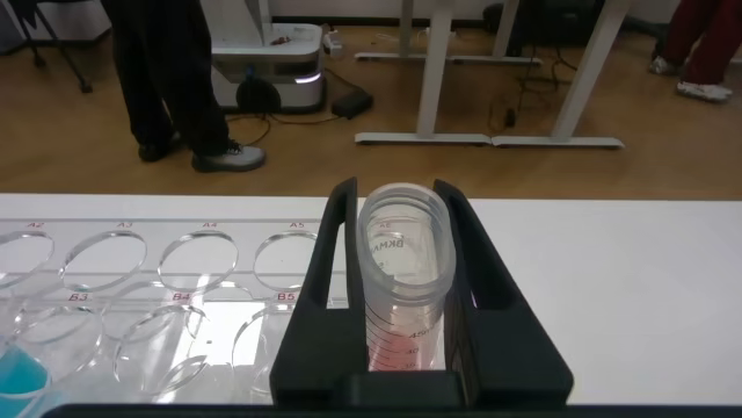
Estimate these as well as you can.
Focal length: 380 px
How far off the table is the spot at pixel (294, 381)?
about 10.6 cm

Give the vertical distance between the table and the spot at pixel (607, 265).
about 0.0 cm

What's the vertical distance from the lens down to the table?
about 17.9 cm

